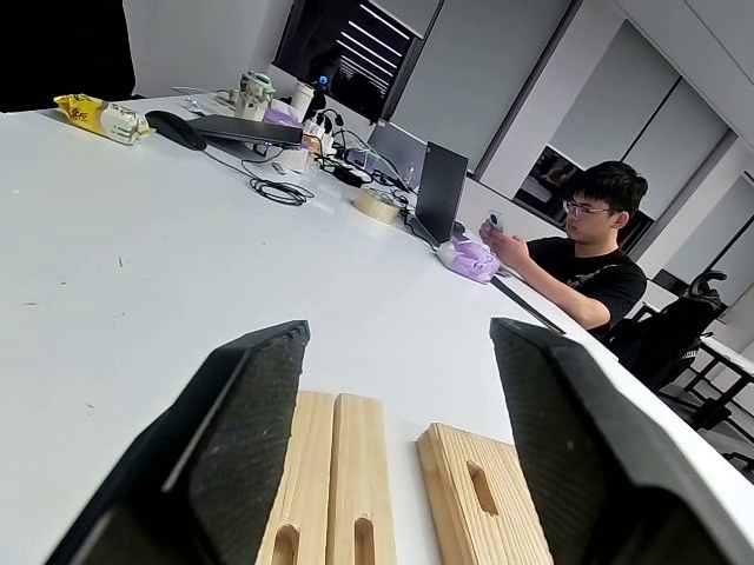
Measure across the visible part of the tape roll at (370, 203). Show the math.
Actual size ≈ 10.7 cm
Edges: (357, 195), (396, 215)
Size in the image = √((396 - 357)² + (215 - 195)²) = 44 px
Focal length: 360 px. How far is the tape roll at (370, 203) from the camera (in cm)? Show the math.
Depth = focal length × actual size / size in the image = 360 × 10.7 / 44 = 87.5 cm
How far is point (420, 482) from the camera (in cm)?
24.2
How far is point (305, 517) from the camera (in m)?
0.172
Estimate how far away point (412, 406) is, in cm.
31.0
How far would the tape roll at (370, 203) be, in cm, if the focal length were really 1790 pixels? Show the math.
Depth = focal length × actual size / size in the image = 1790 × 10.7 / 44 = 435.3 cm
